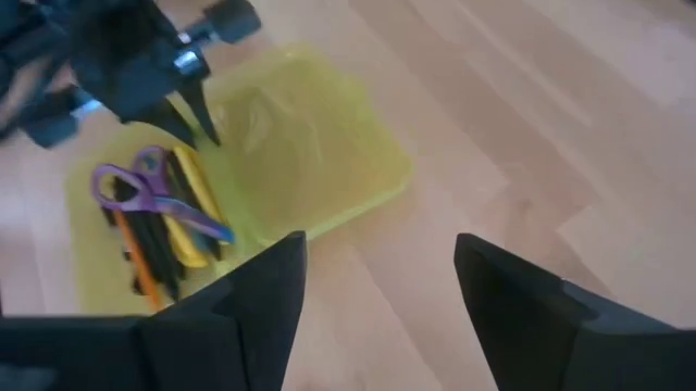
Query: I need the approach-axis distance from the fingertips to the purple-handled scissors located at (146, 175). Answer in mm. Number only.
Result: 215
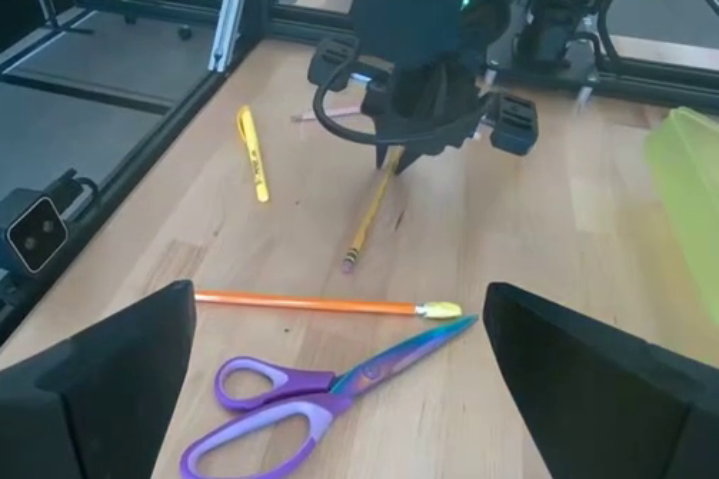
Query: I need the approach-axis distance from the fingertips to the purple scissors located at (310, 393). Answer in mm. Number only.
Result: 133
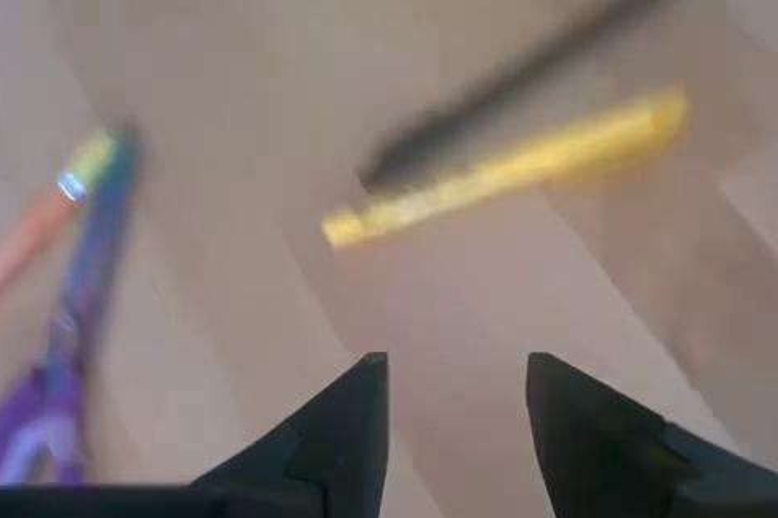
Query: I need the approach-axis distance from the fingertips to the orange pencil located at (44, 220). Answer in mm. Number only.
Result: 141
